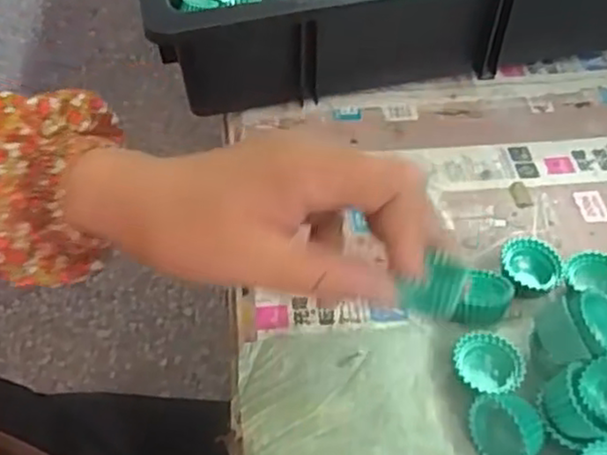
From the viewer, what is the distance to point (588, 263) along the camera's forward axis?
0.383 metres

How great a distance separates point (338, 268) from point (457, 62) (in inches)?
10.01

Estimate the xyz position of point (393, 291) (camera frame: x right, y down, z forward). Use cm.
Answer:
(3.6, 2.5, 29.1)

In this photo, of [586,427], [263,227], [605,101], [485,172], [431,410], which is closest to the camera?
[263,227]

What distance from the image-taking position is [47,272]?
333 mm

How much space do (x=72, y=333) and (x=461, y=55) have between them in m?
0.981

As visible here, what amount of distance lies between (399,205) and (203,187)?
0.083 m

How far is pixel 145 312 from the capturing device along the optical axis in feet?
4.176

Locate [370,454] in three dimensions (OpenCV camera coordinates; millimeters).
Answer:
(30, 102, 330)

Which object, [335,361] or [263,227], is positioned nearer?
[263,227]

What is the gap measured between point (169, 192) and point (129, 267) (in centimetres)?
106.7

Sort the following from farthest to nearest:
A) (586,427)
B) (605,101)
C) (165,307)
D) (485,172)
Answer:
(165,307)
(605,101)
(485,172)
(586,427)

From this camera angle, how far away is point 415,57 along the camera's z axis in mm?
479

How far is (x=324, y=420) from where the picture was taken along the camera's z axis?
34.1 centimetres

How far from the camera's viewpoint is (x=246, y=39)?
15.85 inches

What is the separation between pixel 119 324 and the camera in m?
1.259

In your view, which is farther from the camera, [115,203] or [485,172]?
[485,172]

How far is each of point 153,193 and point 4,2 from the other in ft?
6.836

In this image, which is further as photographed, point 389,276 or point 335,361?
point 335,361

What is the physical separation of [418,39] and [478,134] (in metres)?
0.076

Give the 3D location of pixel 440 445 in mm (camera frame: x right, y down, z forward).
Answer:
(62, 99, 336)

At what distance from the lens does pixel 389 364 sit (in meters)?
0.360

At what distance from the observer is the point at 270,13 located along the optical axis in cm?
38.8
